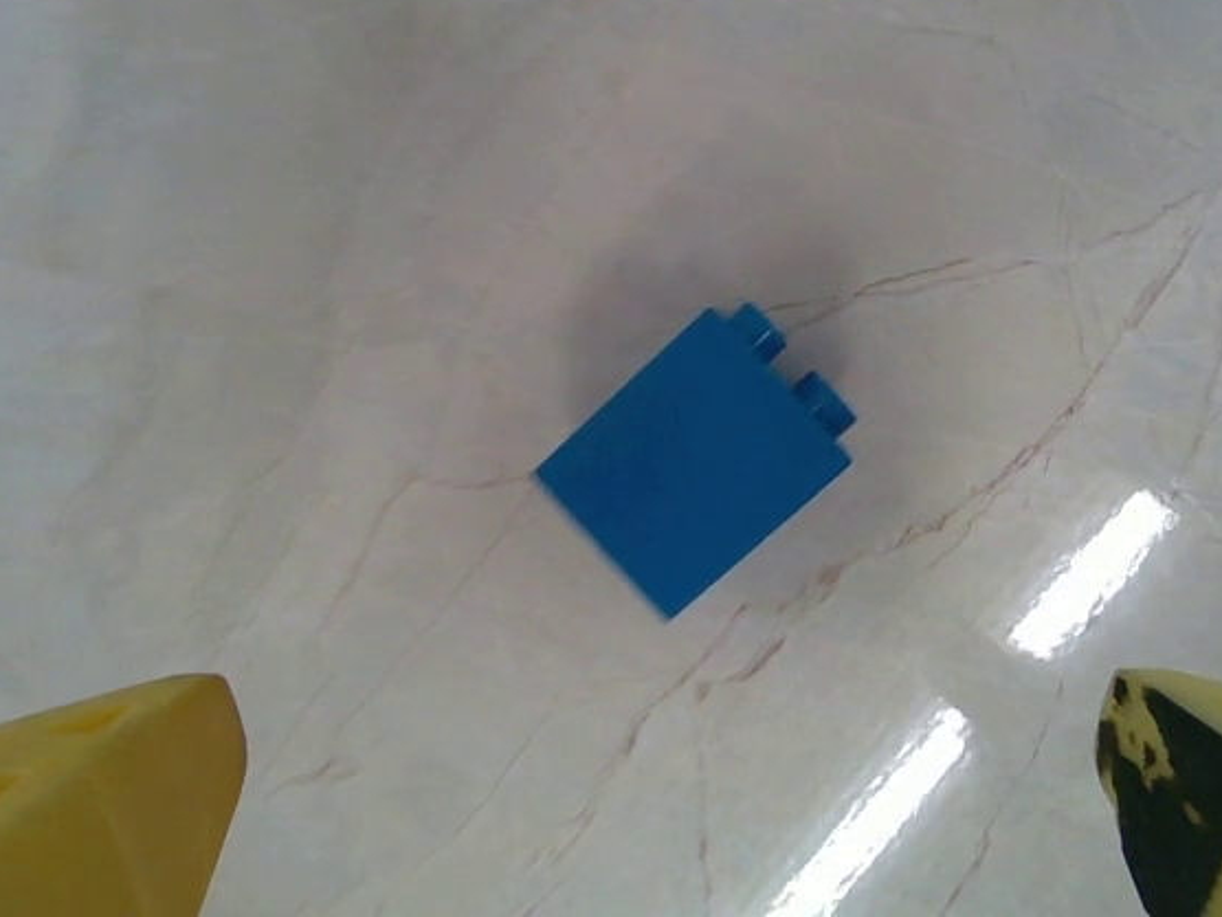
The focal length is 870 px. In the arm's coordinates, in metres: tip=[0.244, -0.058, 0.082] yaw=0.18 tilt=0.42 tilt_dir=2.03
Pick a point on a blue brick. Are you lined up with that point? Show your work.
Blue brick: at (697, 456)
Spot straight below the gripper: (698, 606)
Error right in the image ≈ 0.000 m
Error up in the image ≈ 0.022 m
Image right, in the arm's axes = (cos(yaw), sin(yaw)) = (cos(0.18), sin(0.18)) = (0.984, 0.179)
Image up, in the arm's axes = (-sin(yaw), cos(yaw)) = (-0.179, 0.984)
Move = error right × image right + error up × image up = 0.000 × (0.984, 0.179) + 0.022 × (-0.179, 0.984) = (-0.004, 0.022) m
Target = tip + move = (0.244, -0.058) + (-0.004, 0.022) = (0.240, -0.036) m
Distance to move = √((-0.004)² + 0.022²) = 0.022 m
Lined up (within 0.02 m)? 0.022 ≥ 0.02, so no
